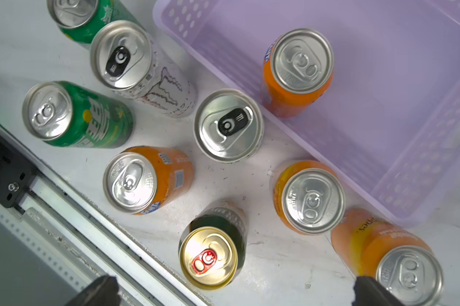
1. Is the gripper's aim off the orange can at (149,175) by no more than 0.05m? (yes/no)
no
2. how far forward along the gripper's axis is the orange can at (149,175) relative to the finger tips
~0.133m
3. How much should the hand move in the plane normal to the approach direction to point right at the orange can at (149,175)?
left 0.083m and down 0.034m
